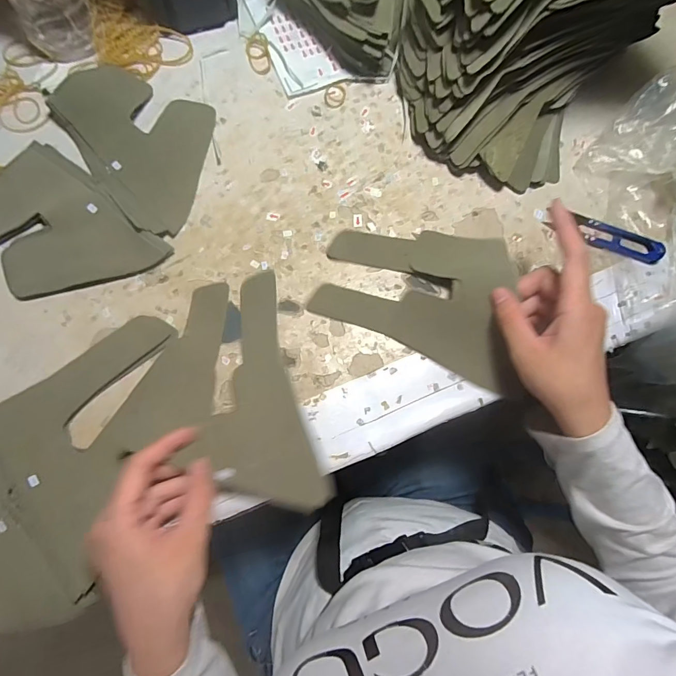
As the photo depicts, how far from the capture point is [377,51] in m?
0.365

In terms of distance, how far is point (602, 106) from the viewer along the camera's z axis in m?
0.389

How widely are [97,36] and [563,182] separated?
1.429 ft

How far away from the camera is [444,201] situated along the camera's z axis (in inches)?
14.72

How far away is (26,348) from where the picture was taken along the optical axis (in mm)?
343

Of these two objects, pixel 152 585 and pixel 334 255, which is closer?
pixel 152 585

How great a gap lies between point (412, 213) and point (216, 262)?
0.175 m

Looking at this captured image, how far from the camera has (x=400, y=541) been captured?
36.4cm

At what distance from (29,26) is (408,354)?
41.7cm

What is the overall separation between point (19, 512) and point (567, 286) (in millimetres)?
423

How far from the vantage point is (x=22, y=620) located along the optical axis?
11.35 inches

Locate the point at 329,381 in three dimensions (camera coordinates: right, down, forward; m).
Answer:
(-0.006, 0.037, 0.336)

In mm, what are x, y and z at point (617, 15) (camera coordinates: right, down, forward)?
(204, -233, 309)

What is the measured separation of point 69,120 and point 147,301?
0.170m

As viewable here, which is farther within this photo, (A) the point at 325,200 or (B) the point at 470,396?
(A) the point at 325,200

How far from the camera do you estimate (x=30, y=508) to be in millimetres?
304

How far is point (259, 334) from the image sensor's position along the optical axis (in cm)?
34.3

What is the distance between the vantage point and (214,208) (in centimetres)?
36.9

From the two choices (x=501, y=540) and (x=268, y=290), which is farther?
(x=501, y=540)

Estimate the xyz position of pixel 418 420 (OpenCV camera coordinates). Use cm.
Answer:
(6.6, 6.8, 32.9)

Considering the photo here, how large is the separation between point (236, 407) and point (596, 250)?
13.22 inches

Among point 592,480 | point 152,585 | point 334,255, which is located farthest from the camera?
point 334,255

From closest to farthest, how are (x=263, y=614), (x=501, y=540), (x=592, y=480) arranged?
(x=592, y=480) → (x=501, y=540) → (x=263, y=614)
